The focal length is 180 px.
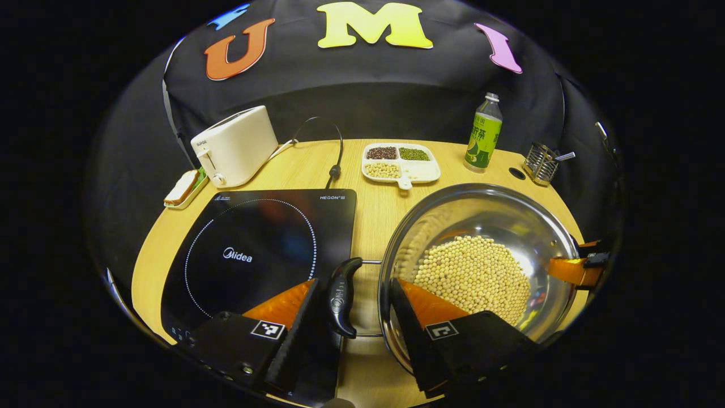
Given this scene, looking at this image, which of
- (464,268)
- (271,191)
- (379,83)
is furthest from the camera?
(379,83)

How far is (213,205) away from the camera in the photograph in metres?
0.232

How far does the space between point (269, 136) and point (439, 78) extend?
528 millimetres

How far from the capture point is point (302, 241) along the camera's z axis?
184 millimetres

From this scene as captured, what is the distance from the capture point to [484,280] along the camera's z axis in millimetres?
156

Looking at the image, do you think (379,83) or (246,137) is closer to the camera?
(246,137)

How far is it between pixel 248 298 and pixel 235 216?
14.0 centimetres

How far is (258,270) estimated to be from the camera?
155 mm

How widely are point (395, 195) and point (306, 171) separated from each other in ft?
0.642

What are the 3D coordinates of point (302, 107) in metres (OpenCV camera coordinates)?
(-0.179, -0.337, 0.449)

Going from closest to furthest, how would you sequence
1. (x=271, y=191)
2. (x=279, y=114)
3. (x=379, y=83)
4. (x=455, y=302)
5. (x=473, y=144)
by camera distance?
(x=455, y=302)
(x=271, y=191)
(x=473, y=144)
(x=379, y=83)
(x=279, y=114)

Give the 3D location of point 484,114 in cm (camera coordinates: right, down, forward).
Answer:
(22.6, -19.3, 23.4)

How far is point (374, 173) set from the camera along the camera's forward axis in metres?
0.318

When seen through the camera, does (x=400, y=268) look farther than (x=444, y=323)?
Yes

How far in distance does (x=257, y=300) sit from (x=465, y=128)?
69.6 cm

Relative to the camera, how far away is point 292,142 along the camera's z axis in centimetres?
47.4

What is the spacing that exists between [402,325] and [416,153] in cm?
36.9

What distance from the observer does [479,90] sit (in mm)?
369

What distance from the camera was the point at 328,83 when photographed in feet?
1.305

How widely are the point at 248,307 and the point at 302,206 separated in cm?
15.3

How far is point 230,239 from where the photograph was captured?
0.598 ft

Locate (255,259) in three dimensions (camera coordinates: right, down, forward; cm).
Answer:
(-11.5, 6.4, 16.4)

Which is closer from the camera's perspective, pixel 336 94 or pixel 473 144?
pixel 473 144
